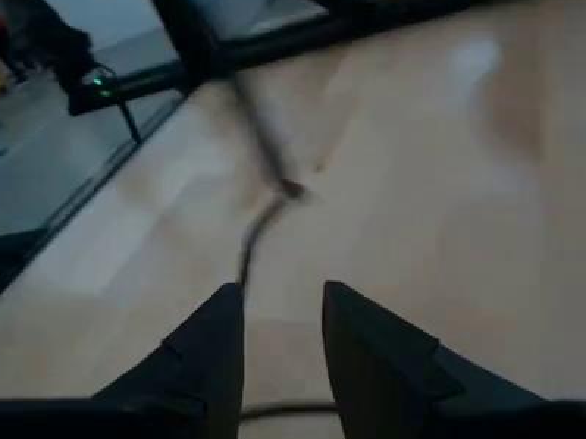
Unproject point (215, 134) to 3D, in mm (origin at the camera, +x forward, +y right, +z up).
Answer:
(459, -76, 82)

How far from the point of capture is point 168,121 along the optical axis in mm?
542

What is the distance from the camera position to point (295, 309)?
0.241 meters

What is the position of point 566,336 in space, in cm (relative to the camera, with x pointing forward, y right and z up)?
(18.5, 9.9, -4.3)

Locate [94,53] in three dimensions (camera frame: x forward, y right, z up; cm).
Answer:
(73.0, -31.5, 26.4)

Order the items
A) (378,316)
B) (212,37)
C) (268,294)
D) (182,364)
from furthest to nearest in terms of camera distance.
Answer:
1. (212,37)
2. (268,294)
3. (378,316)
4. (182,364)

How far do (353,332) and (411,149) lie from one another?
25.1 cm

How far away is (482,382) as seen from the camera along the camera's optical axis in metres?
0.065

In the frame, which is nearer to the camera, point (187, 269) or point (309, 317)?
point (309, 317)

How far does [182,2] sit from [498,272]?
0.494 metres

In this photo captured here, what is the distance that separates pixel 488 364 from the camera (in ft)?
0.609

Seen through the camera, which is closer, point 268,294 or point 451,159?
point 268,294

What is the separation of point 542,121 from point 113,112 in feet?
1.945

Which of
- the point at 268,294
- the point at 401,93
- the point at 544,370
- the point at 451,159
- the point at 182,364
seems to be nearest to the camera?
the point at 182,364

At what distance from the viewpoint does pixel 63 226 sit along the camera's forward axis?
42.2 centimetres

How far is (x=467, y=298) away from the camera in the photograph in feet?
0.696

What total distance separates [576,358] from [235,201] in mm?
227

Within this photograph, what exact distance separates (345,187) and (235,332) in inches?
9.27

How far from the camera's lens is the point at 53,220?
43.5 cm

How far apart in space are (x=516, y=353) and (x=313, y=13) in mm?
489

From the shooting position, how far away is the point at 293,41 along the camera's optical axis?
541mm

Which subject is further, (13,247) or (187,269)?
(13,247)

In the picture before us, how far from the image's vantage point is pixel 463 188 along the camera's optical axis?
10.58 inches
